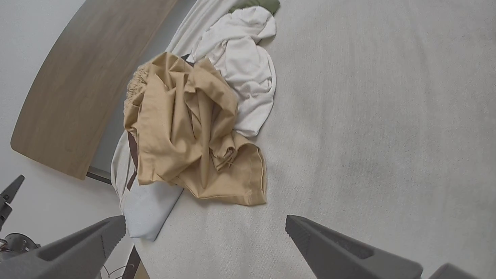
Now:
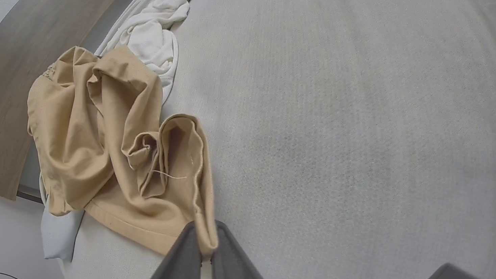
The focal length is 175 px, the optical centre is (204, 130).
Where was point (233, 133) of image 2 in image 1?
[334, 155]
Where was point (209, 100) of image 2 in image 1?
[313, 125]
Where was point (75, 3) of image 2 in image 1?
[142, 2]
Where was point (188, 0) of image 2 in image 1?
[273, 14]
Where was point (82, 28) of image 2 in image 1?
[151, 26]
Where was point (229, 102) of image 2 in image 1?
[332, 130]
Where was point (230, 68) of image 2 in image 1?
[331, 99]
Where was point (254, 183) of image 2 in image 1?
[349, 193]
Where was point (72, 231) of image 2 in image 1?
[162, 217]
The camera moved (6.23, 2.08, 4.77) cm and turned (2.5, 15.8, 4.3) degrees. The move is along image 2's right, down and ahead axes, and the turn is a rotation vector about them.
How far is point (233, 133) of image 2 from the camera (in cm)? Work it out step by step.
Same point in image 1: (334, 155)
Lens distortion: too large to triangulate
Depth by eye: about 12.2 cm
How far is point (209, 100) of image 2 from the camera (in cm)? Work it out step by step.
Same point in image 1: (313, 125)
Lens distortion: too large to triangulate
Depth by eye: about 14.9 cm
